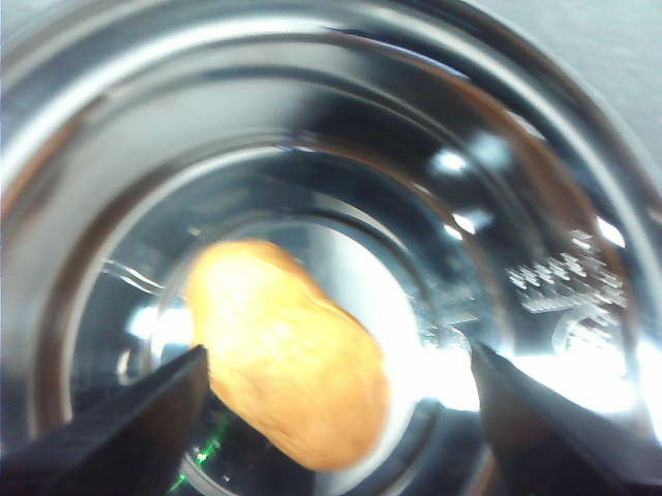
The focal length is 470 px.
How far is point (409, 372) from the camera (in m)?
0.23
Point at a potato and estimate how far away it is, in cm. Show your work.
Location: (297, 367)
Edge pixels: (192, 266), (375, 443)
Apparent size = √((375 − 192)² + (443 − 266)²) = 255 px
Actual size ≈ 8.6 cm
Distance = focal length × actual size ÷ apparent size = 470 × 8.6 ÷ 255 = 15.9 cm
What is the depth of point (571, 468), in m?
0.08
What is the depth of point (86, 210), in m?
0.16
